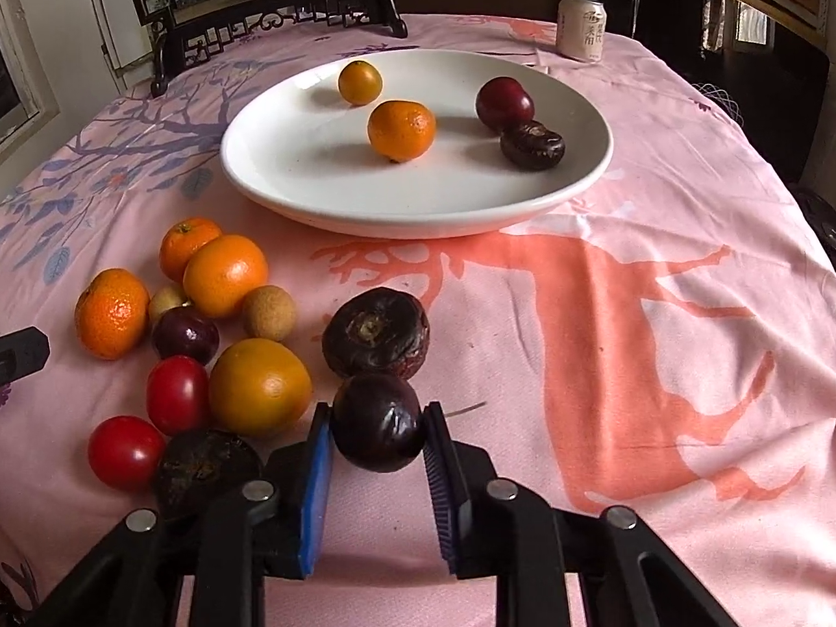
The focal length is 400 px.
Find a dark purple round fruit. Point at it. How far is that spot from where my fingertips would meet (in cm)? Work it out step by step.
Where the fingertips would meet: at (384, 423), depth ≈ 12.9 cm
Dark purple round fruit: at (378, 416), depth ≈ 10.6 cm
Forward = object depth - fingertip depth = 10.6 - 12.9 = -2.3 cm
Right of the fingertips ≈ -0.2 cm
Down from the fingertips ≈ -0.9 cm
Straight-line distance = √(forward² + right² + down²) = √((-2.3)² + (-0.2)² + (-0.9)²) = 2.5 cm
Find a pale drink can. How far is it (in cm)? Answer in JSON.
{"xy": [579, 17], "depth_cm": 34.6}
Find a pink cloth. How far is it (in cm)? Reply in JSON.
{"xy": [659, 345], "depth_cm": 14.4}
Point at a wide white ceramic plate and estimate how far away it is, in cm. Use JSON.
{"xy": [295, 149], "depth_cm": 25.8}
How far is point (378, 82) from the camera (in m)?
0.276
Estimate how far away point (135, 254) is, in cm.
21.9
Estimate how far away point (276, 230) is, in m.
0.214
